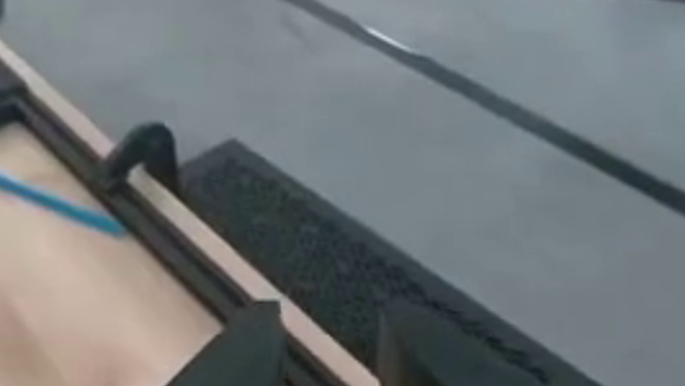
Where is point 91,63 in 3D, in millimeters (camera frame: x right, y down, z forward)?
(-752, -388, 2429)

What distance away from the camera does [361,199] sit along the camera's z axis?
198.2cm

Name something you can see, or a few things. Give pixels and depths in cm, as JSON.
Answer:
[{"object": "pencil", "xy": [42, 199], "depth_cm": 60.6}]

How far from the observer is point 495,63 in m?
2.470

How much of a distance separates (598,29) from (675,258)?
991 millimetres

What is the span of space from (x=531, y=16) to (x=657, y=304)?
3.939 ft

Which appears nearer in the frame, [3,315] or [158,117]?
[3,315]

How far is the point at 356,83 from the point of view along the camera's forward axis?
236.8cm

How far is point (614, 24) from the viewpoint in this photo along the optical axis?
265.9 cm

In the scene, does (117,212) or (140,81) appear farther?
(140,81)

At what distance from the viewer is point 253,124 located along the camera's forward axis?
2202mm

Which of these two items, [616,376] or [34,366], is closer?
[34,366]

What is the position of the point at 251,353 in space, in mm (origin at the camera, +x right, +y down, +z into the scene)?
(-10, 17, 87)

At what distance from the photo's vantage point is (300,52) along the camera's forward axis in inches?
97.93

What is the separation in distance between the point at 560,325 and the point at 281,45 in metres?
1.243

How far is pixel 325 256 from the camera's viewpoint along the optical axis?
963 millimetres

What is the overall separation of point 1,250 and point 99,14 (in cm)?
225.1

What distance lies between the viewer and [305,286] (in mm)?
926
